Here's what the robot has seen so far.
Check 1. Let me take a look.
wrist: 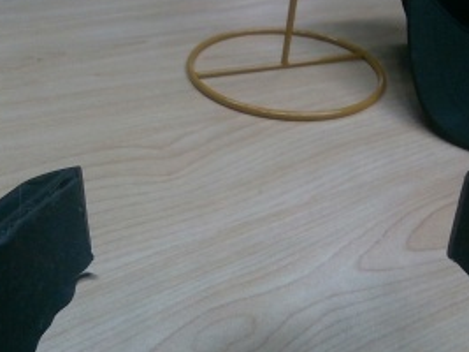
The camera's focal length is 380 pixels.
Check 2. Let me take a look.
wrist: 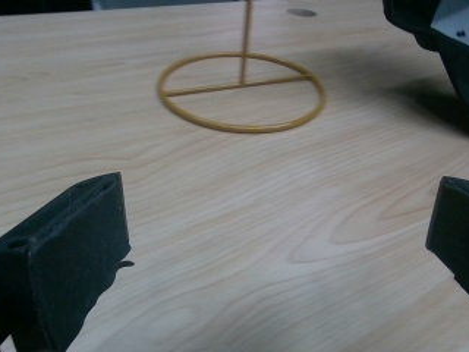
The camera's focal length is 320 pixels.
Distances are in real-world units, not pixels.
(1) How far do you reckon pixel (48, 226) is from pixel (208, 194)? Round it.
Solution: 14 cm
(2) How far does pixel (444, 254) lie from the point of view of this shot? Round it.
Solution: 8 cm
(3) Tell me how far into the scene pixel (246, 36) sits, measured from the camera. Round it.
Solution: 28 cm
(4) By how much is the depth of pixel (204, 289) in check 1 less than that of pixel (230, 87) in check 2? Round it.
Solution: 15 cm
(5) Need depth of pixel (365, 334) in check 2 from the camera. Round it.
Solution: 14 cm
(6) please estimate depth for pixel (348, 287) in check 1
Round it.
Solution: 16 cm
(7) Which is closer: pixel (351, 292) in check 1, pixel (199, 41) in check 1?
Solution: pixel (351, 292) in check 1
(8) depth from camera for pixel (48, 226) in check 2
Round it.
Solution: 6 cm
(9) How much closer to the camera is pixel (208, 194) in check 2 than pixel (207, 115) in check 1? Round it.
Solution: 6 cm
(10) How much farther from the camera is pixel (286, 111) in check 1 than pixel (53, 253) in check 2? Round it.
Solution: 20 cm
